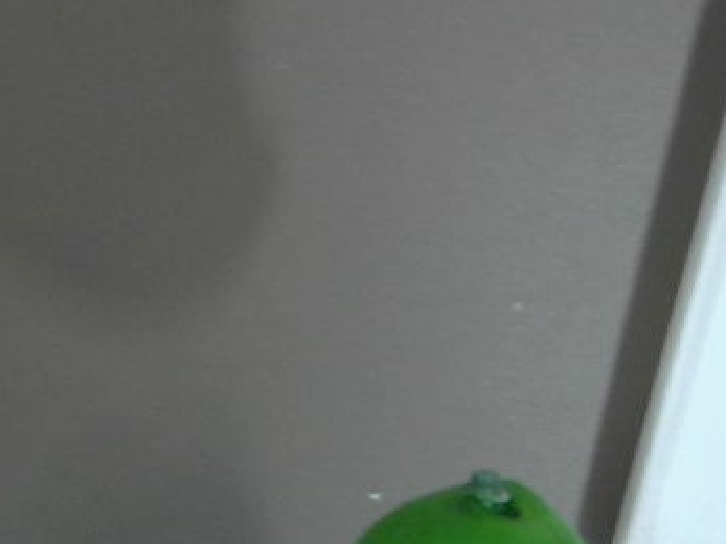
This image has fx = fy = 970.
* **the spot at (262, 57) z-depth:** 199 mm.
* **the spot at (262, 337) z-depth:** 230 mm.
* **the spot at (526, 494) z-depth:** 146 mm.
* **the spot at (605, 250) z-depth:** 232 mm.
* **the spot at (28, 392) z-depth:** 229 mm.
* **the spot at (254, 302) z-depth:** 226 mm.
